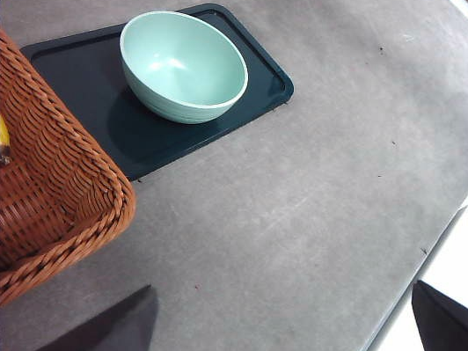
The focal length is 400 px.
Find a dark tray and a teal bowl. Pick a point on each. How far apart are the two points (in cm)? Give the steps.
Dark tray: at (79, 65), depth ≈ 39.3 cm
Teal bowl: at (185, 69), depth ≈ 43.8 cm
Offset across the image ≈ 9.2 cm
Depth offset = 43.8 - 39.3 = 4.5 cm
Straight-line distance = √(offset across the image² + depth offset²) = √(9.2² + 4.5²) = 10.2 cm
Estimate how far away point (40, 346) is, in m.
0.276
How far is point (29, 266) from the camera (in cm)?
23.7
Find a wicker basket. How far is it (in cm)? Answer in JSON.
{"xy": [67, 200], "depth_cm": 31.0}
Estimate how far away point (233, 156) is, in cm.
42.5
